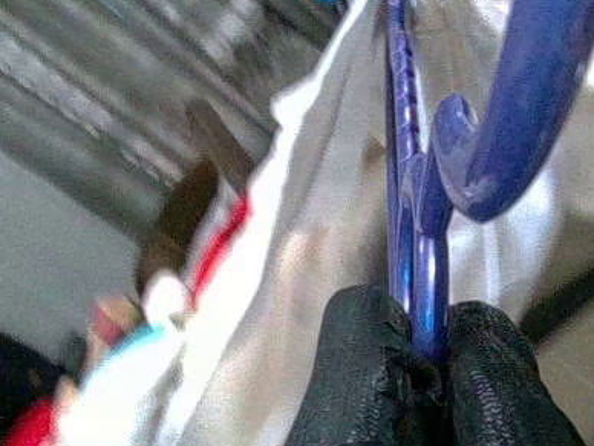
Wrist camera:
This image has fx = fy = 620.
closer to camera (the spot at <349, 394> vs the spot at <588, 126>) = the spot at <349, 394>
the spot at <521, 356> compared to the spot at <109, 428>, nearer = the spot at <521, 356>
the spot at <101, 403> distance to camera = 387 millimeters
